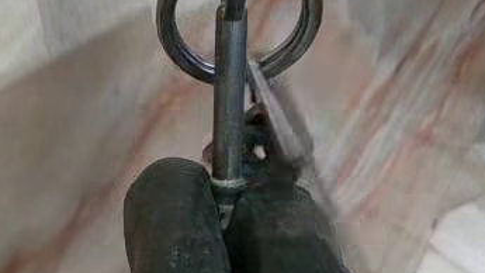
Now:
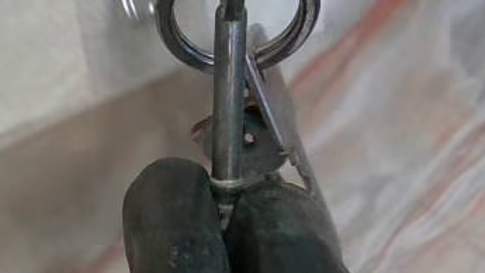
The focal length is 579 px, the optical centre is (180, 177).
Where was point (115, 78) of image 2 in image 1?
[67, 30]
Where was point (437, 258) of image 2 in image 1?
[364, 226]
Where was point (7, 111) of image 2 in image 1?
out of view
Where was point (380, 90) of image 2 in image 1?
hidden
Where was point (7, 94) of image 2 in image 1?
out of view
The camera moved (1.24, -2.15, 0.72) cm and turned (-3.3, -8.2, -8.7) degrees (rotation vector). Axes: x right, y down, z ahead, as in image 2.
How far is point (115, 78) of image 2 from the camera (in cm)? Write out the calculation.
In image 1: (67, 30)
Lens distortion: small
Without the rotation = (67, 30) rotated by (3.3, 8.2, 8.7) degrees = (176, -13)
Disparity in y = -13 − 78 = -91 px
Pixels from centre = -13 − 177 = -190 px
Depth = (focal length × move down − pixels from centre × move ahead) / disparity = (579 × (-2.15) − (-190) × 0.72) / (-91) = (-1244.85 − (-136.8)) / (-91) = -1108.05 / (-91) = 12.2 cm
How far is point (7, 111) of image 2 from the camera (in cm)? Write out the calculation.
In image 1: out of view, so can't triangulate
Estimated depth ≈ 11.4 cm
